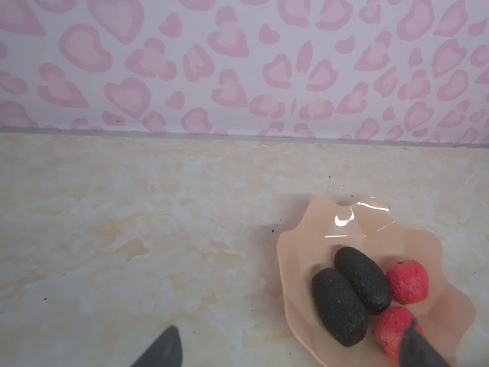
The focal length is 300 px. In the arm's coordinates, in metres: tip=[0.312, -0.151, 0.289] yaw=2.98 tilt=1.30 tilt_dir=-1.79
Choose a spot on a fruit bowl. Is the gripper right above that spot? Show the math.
Fruit bowl: at (333, 226)
Spot straight below the gripper: below the image
Error right in the image ≈ 0.125 m
Error up in the image ≈ 0.245 m
Image right, in the arm's axes = (cos(yaw), sin(yaw)) = (cos(2.98), sin(2.98)) = (-0.987, 0.161)
Image up, in the arm's axes = (-sin(yaw), cos(yaw)) = (-0.161, -0.987)
Move = error right × image right + error up × image up = 0.125 × (-0.987, 0.161) + 0.245 × (-0.161, -0.987) = (-0.163, -0.222) m
Goal = tip + move = (0.312, -0.151) + (-0.163, -0.222) = (0.149, -0.373) m
Length of the move = √((-0.163)² + (-0.222)²) = 0.275 m
Lined up (within 0.02 m)? 0.275 ≥ 0.02, so no
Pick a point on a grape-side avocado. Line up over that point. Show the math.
Grape-side avocado: at (341, 311)
Spot straight below the gripper: below the image
Error right in the image ≈ 0.116 m
Error up in the image ≈ 0.117 m
Image right, in the arm's axes = (cos(yaw), sin(yaw)) = (cos(2.98), sin(2.98)) = (-0.987, 0.161)
Image up, in the arm's axes = (-sin(yaw), cos(yaw)) = (-0.161, -0.987)
Move = error right × image right + error up × image up = 0.116 × (-0.987, 0.161) + 0.117 × (-0.161, -0.987) = (-0.133, -0.097) m
Goal = tip + move = (0.312, -0.151) + (-0.133, -0.097) = (0.179, -0.248) m
Length of the move = √((-0.133)² + (-0.097)²) = 0.165 m
Lined up before moving (within 0.02 m)? 0.165 ≥ 0.02, so no
